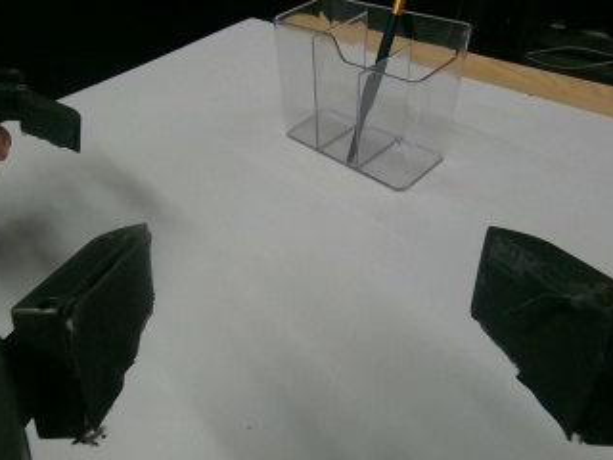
Prompt: How far off is the spot at pixel (129,221) from whoever took this picture?
Response: It's about 30.8 cm away.

Prompt: How far off is the pencil at (374,73) from whoever took this picture?
Response: It's about 26.5 cm away.

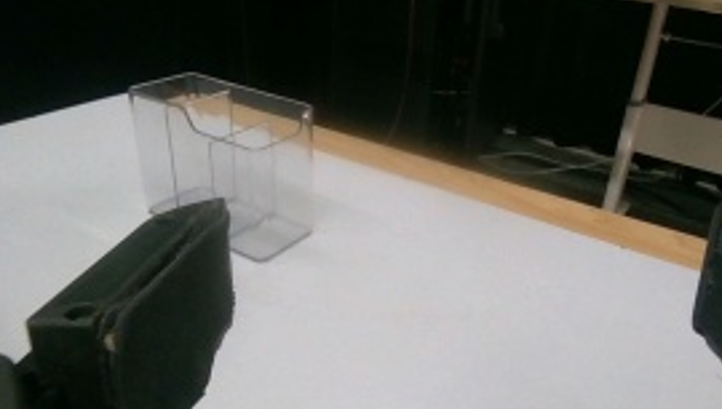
Prompt: How far off is the spot at pixel (479,239) from whoever took this picture?
Response: It's about 45.2 cm away.

Prompt: How far off is the spot at pixel (196,263) from whoever took this picture?
Response: It's about 8.6 cm away.

